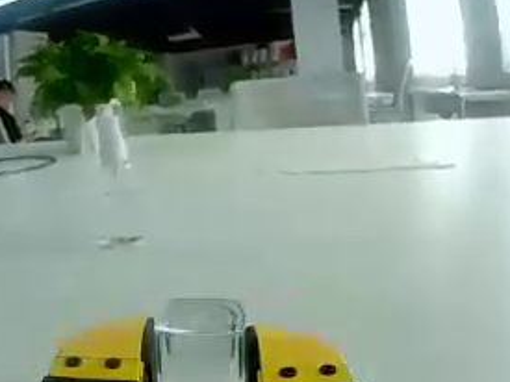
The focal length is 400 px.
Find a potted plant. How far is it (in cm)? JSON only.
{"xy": [89, 75], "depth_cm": 88.3}
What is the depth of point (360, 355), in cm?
15.6
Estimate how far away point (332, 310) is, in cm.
20.0
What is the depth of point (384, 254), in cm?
26.2
